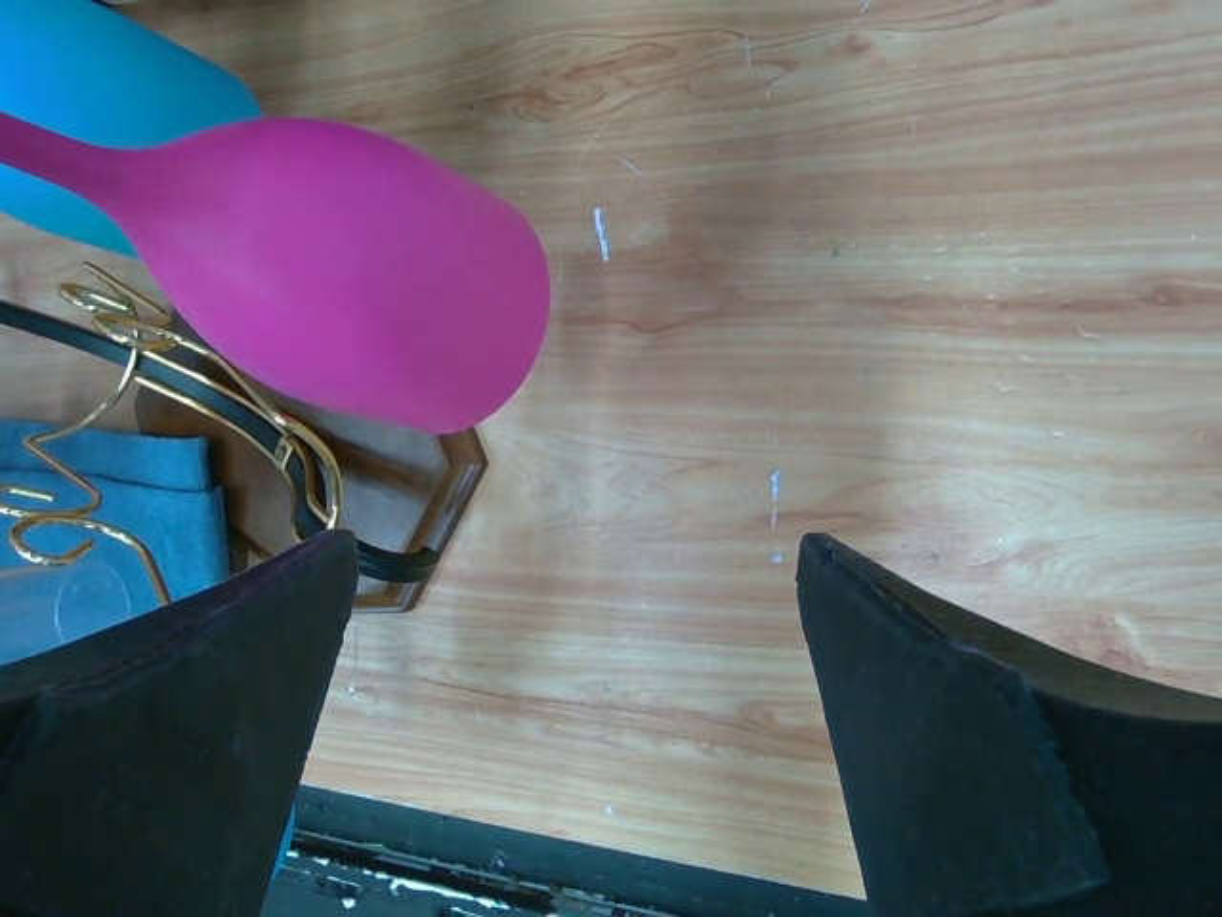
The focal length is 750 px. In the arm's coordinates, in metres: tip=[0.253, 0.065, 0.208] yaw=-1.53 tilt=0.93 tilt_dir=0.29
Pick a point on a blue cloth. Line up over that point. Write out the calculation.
Blue cloth: at (155, 482)
Going straight down, the gripper lands at: (725, 507)
Error right in the image ≈ -0.309 m
Error up in the image ≈ 0.010 m
Image right, in the arm's axes = (cos(yaw), sin(yaw)) = (cos(-1.53), sin(-1.53)) = (0.041, -0.999)
Image up, in the arm's axes = (-sin(yaw), cos(yaw)) = (0.999, 0.041)
Move = error right × image right + error up × image up = -0.309 × (0.041, -0.999) + 0.010 × (0.999, 0.041) = (-0.003, 0.309) m
New position = tip + move = (0.253, 0.065) + (-0.003, 0.309) = (0.250, 0.374) m
Distance to move = √((-0.003)² + 0.309²) = 0.309 m
Lined up before the move (within 0.02 m)? 0.309 ≥ 0.02, so no
